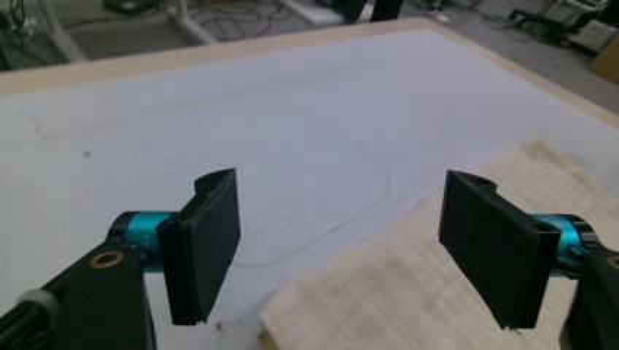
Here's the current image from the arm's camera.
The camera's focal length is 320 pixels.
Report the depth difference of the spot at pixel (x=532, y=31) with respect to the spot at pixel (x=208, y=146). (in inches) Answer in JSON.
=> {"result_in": 100.5}
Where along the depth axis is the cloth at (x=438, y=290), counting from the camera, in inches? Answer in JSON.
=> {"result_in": 7.3}
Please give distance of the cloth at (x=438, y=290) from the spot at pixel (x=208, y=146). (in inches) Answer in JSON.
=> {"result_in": 7.4}
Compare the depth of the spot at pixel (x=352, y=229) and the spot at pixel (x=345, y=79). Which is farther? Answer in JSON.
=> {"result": "spot at pixel (x=345, y=79)"}
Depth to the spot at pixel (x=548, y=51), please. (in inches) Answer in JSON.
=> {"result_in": 98.5}
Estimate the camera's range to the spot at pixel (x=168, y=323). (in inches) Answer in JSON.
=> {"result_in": 6.1}
